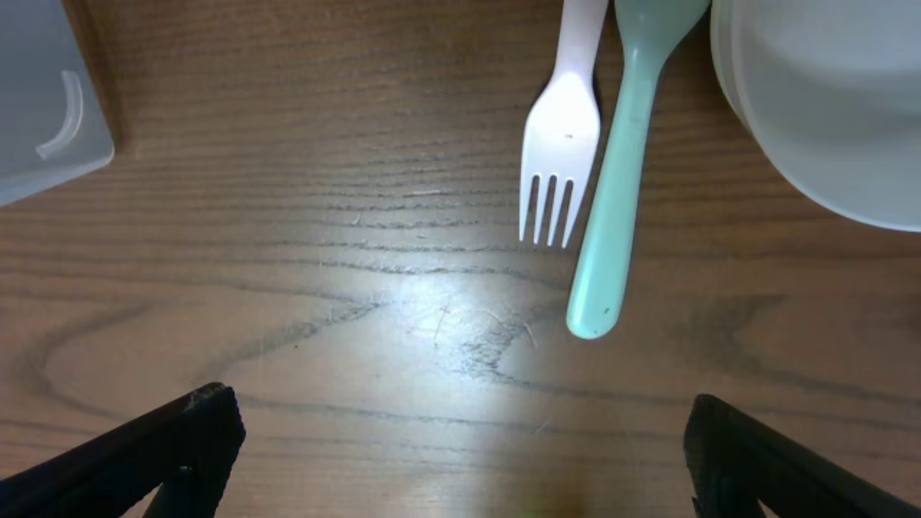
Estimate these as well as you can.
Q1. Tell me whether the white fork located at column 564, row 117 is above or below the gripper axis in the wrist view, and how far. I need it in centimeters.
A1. 4.9 centimeters up

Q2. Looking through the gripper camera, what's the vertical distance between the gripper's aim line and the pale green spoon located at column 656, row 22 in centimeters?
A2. 7.8 centimeters up

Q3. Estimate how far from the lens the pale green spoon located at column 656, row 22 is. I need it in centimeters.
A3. about 14.4 centimeters

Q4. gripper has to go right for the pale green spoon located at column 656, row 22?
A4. yes

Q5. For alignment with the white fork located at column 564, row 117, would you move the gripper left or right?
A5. right

